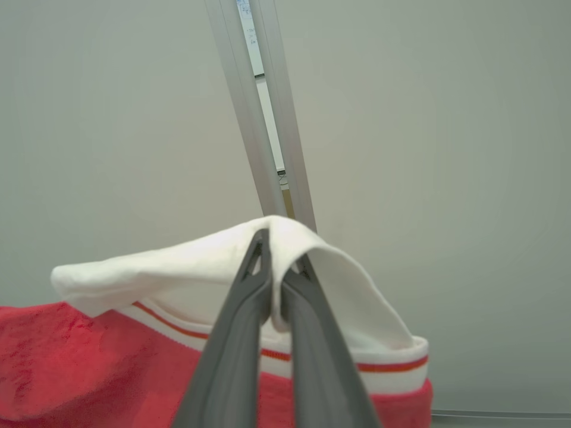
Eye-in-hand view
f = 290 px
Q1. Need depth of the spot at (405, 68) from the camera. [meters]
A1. That's 0.379 meters.

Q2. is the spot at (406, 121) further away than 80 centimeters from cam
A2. no

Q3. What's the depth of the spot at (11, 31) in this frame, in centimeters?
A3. About 41.3 centimeters from the camera.

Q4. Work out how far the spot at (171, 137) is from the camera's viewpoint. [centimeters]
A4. Somewhere near 45.2 centimeters.

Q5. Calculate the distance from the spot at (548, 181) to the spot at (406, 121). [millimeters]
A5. The distance is about 212 millimeters.

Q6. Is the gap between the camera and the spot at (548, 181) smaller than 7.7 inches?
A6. no

